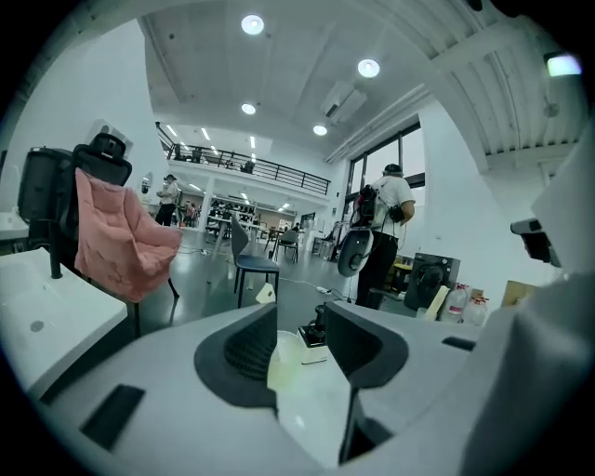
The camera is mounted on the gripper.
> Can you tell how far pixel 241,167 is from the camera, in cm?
547.6 cm.
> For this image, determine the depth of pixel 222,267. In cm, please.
195.5 cm.
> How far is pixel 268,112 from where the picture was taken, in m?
4.590 m.
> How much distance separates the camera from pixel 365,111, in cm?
368.2 cm.
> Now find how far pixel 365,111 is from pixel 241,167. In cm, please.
536.2 cm.
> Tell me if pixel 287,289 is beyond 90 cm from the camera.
Yes.
